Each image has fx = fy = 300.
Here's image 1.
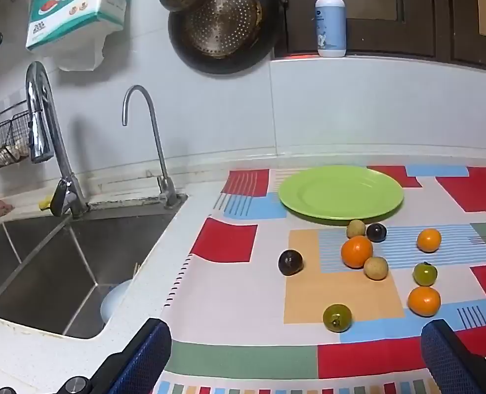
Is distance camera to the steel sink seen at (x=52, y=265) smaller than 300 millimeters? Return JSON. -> {"result": false}
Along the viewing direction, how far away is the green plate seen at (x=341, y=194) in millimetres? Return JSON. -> {"result_mm": 512}
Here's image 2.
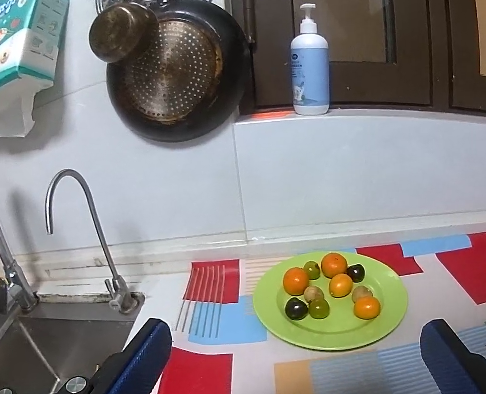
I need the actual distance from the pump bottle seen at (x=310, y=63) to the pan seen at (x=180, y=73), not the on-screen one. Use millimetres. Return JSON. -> {"result_mm": 189}
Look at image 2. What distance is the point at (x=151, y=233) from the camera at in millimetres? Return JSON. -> {"result_mm": 531}
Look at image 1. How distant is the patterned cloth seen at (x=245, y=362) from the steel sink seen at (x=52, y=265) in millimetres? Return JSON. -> {"result_mm": 568}
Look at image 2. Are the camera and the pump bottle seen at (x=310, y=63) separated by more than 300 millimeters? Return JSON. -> {"result": true}
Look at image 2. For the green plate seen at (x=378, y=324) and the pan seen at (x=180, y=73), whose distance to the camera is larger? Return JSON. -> {"result": "pan"}
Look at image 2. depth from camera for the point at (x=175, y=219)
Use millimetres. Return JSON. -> {"result_mm": 519}
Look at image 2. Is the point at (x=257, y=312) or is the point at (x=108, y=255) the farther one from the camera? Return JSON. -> {"result": "point at (x=108, y=255)"}
